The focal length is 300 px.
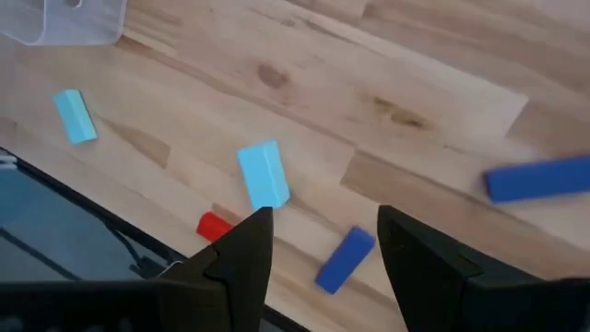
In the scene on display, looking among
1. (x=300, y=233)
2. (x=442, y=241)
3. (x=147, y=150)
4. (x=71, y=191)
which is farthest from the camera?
(x=71, y=191)

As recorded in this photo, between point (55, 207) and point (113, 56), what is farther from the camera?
point (55, 207)

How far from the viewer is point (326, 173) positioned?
29.2cm

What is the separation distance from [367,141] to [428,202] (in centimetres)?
7.8

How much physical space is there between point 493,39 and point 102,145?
16.94 inches

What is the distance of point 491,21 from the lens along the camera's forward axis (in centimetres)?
21.8

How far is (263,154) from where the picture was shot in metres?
0.281

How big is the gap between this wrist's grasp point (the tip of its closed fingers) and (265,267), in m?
0.031

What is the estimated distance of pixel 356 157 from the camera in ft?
0.913

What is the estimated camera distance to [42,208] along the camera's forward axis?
46.5 centimetres

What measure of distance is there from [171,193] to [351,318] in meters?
0.256

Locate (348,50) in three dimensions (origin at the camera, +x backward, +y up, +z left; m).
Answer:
(-0.255, 0.100, -0.040)

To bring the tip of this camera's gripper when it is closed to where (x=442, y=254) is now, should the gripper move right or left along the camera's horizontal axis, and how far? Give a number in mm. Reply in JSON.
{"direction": "right", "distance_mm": 22}

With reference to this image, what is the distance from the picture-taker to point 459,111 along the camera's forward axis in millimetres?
241

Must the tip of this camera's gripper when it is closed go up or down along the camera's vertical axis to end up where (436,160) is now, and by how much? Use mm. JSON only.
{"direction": "up", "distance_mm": 25}

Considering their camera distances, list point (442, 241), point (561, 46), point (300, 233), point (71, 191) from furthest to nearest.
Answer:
point (71, 191) → point (300, 233) → point (561, 46) → point (442, 241)

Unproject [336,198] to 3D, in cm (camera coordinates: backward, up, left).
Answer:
(-29.6, -3.1, -3.5)

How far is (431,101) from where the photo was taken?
0.246 metres

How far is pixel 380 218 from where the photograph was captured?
0.103 meters

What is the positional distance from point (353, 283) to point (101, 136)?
0.351 meters

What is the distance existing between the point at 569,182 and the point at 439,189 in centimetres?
9.3

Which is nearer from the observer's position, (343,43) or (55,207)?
(343,43)

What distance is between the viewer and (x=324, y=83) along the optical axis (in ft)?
0.882

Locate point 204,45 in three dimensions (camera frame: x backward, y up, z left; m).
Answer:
(-0.295, 0.121, 0.096)

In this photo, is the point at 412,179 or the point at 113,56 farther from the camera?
the point at 113,56

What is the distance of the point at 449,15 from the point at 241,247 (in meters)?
0.241

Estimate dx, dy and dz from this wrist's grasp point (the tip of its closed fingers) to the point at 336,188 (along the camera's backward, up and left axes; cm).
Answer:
(-18.4, -0.2, -2.5)
